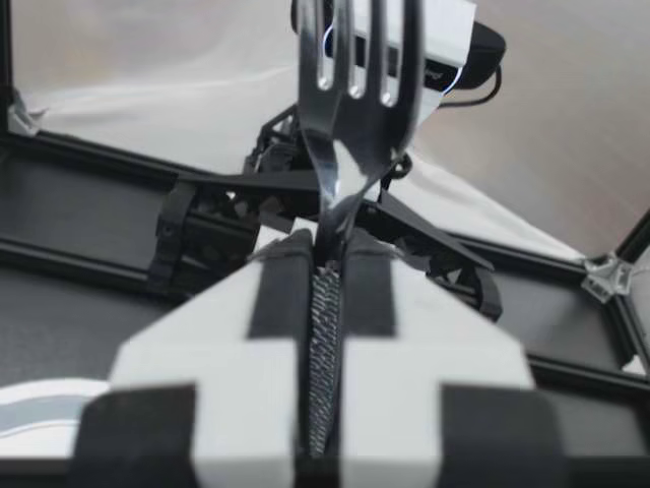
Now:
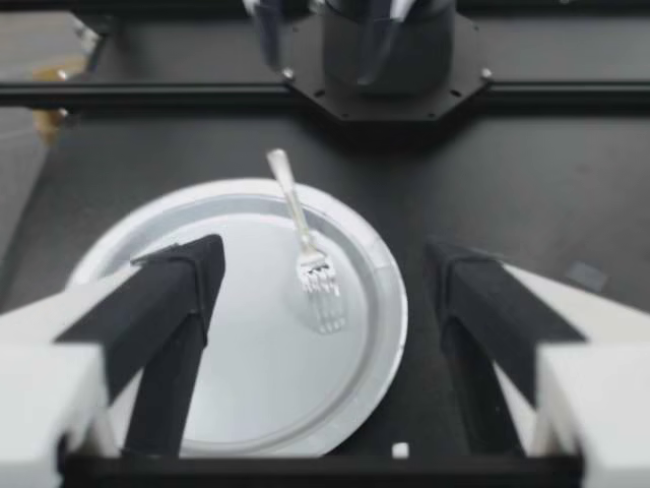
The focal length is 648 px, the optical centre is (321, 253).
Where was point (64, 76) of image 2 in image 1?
out of view
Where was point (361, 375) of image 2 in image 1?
out of view
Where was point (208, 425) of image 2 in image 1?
out of view
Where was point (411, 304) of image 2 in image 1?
out of view
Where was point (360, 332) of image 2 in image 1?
out of view
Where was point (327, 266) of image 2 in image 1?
out of view
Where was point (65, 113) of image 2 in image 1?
out of view
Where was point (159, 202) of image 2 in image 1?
out of view
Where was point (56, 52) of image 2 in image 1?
out of view
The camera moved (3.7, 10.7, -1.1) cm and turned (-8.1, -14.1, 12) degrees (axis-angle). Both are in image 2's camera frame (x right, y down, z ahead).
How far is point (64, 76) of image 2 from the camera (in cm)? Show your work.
In image 1: out of view, so can't triangulate
Depth by eye: about 64.4 cm
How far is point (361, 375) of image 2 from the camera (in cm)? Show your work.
In image 1: out of view, so can't triangulate
Depth by eye: about 44.6 cm
